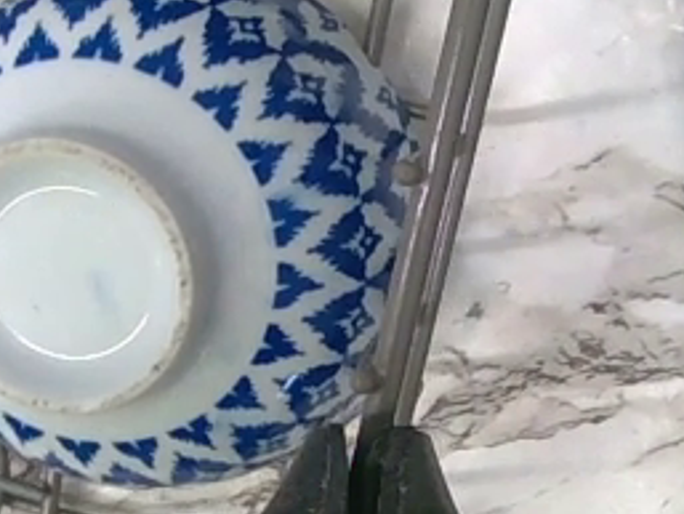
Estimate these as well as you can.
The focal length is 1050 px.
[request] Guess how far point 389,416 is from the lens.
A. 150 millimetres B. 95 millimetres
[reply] A
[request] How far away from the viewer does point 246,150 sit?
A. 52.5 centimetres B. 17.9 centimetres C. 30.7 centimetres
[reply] B
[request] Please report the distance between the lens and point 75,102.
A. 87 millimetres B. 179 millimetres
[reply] B
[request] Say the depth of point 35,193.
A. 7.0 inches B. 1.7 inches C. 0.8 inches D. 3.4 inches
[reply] A
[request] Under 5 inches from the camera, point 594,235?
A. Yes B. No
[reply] B
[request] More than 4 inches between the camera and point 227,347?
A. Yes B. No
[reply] A
